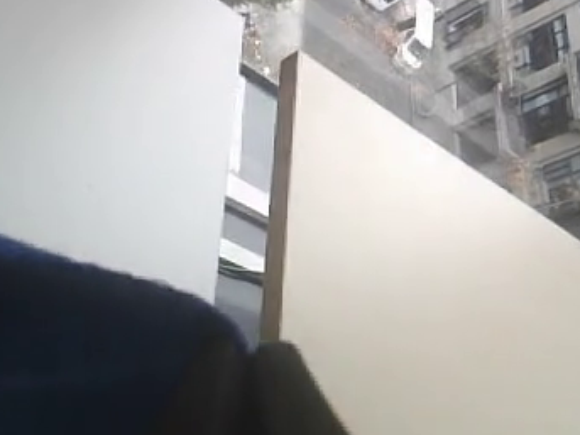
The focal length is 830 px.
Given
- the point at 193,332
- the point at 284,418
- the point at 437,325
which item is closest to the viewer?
the point at 284,418

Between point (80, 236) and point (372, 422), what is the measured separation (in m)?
0.300

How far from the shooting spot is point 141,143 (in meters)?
0.586

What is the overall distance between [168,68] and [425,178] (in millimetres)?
342

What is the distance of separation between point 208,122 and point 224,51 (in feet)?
0.256

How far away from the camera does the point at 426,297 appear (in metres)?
0.799

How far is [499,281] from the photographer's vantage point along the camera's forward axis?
903 millimetres

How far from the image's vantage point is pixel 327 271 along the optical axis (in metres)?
0.712

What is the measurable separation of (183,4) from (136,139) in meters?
0.149

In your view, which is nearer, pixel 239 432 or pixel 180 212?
pixel 239 432

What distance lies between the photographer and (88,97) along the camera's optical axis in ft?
1.858

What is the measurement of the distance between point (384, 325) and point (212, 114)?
24.4cm

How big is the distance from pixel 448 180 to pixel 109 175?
456 mm

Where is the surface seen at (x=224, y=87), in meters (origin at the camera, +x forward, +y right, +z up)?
(0.673, -0.054, 0.106)

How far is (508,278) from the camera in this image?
91.8 cm

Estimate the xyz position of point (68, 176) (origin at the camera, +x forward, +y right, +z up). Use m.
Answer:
(0.532, -0.143, 0.026)

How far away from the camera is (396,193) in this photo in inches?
32.45

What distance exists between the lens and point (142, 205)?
56.8cm

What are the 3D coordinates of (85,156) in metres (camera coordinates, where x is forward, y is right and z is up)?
(0.547, -0.136, 0.040)

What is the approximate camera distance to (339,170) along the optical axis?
0.772 m

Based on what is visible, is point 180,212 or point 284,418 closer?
point 284,418

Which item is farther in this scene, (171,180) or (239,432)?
(171,180)

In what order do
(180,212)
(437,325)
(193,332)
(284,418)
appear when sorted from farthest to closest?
(437,325)
(180,212)
(193,332)
(284,418)
